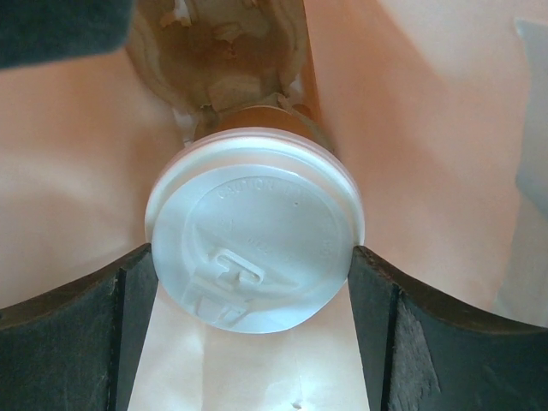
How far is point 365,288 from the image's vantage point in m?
0.123

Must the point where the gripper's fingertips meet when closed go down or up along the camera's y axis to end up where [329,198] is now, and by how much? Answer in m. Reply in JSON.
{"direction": "up", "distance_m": 0.022}

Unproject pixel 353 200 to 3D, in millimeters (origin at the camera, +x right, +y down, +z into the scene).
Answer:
(29, -2, 136)

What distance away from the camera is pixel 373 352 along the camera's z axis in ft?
0.370

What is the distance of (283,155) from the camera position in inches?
5.05

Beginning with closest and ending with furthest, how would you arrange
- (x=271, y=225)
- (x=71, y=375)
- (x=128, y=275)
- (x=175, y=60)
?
1. (x=71, y=375)
2. (x=128, y=275)
3. (x=271, y=225)
4. (x=175, y=60)

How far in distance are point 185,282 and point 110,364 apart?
0.153 ft

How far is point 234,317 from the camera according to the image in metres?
0.149

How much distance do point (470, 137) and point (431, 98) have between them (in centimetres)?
3.3

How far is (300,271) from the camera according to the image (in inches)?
5.63

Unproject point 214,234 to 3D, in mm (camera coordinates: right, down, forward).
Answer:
(-22, 11, 137)

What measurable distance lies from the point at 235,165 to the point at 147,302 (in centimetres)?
5.8

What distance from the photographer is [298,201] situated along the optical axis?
13.2 centimetres

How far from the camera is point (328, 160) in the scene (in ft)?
0.432

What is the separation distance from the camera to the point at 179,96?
190 mm

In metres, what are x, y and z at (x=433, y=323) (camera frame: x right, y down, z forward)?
(0.032, 0.023, 0.073)

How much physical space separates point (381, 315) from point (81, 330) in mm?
78

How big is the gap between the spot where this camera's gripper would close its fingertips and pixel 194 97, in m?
0.092

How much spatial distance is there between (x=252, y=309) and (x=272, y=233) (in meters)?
0.034

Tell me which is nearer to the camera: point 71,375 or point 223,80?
point 71,375

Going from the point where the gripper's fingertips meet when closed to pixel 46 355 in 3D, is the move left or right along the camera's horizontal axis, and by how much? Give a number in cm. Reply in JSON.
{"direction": "left", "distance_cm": 3.6}

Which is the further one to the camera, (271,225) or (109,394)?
(271,225)

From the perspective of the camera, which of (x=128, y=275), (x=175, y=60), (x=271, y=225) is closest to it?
(x=128, y=275)

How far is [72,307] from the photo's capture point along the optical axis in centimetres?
8.3

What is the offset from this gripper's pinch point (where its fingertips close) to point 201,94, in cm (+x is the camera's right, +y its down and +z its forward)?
(-2.9, -7.6, 4.2)

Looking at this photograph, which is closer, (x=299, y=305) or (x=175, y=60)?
(x=299, y=305)

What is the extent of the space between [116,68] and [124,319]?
0.468 feet
